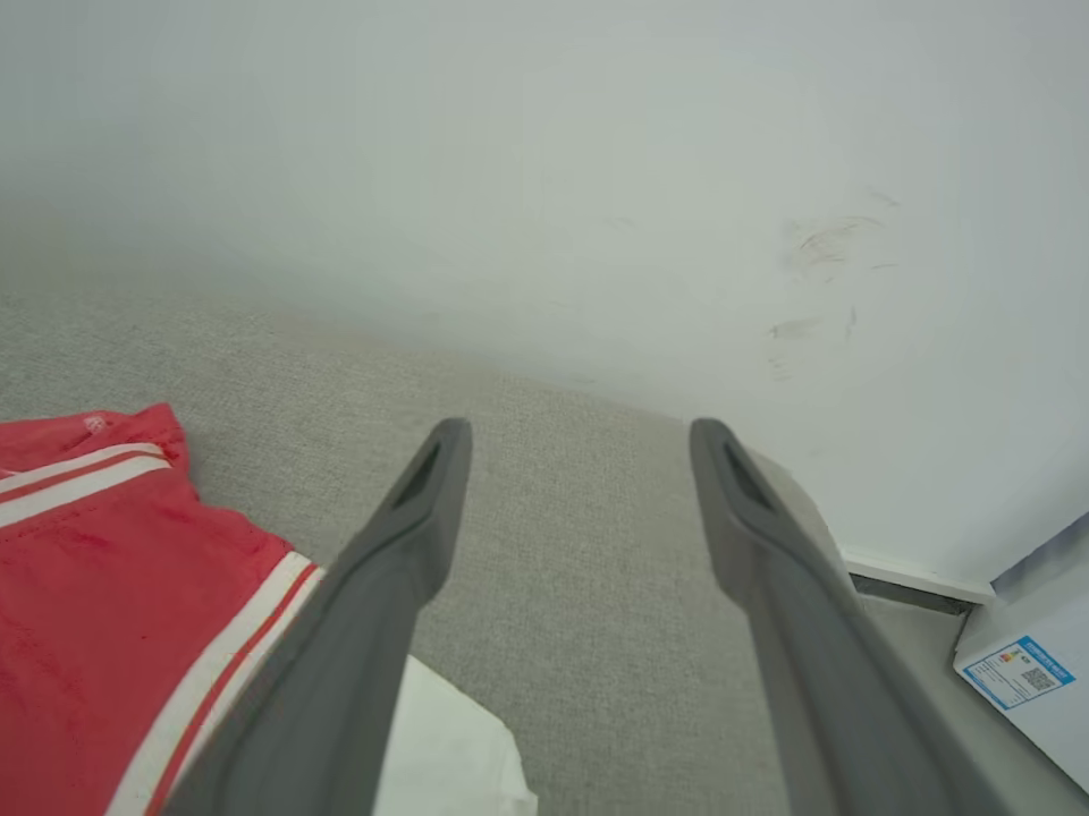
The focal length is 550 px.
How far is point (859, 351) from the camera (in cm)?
56.1
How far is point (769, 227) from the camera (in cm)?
48.6
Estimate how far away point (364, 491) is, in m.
0.28
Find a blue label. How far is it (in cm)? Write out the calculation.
Location: (1023, 670)
Edge pixels: (980, 693), (1051, 657)
Apparent size = √((1051 - 980)² + (693 - 657)²) = 80 px
Actual size ≈ 10.8 cm
Distance = focal length · actual size / apparent size = 550 · 10.8 / 80 = 74.2 cm
